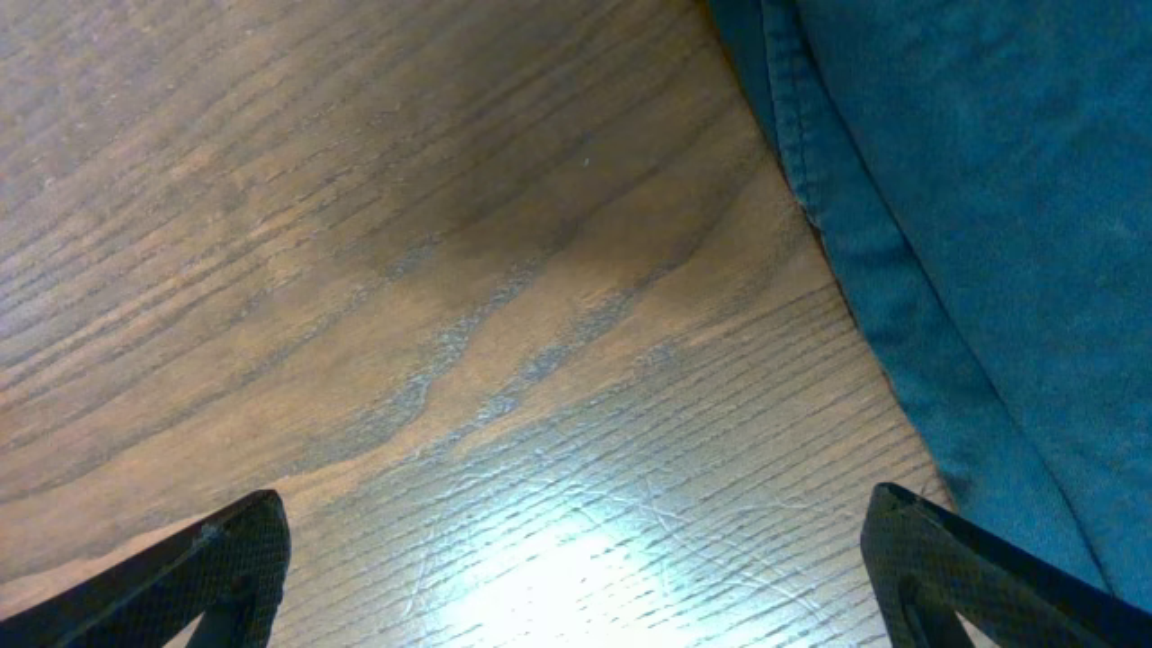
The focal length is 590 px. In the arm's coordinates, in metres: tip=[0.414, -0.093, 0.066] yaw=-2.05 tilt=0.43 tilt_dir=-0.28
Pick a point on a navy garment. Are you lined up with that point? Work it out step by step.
Navy garment: pixel (954, 114)
Where the gripper would land: (594, 439)
Error right in the image ≈ 0.095 m
Error up in the image ≈ 0.090 m
Image right, in the arm's axes = (cos(yaw), sin(yaw)) = (cos(-2.05), sin(-2.05)) = (-0.461, -0.887)
Image up, in the arm's axes = (-sin(yaw), cos(yaw)) = (0.887, -0.461)
Move = error right × image right + error up × image up = 0.095 × (-0.461, -0.887) + 0.090 × (0.887, -0.461) = (0.036, -0.126) m
Target = tip + move = (0.414, -0.093) + (0.036, -0.126) = (0.450, -0.219) m
Length of the move = √(0.036² + (-0.126)²) = 0.131 m
Lined up (within 0.02 m)? 0.131 ≥ 0.02, so no
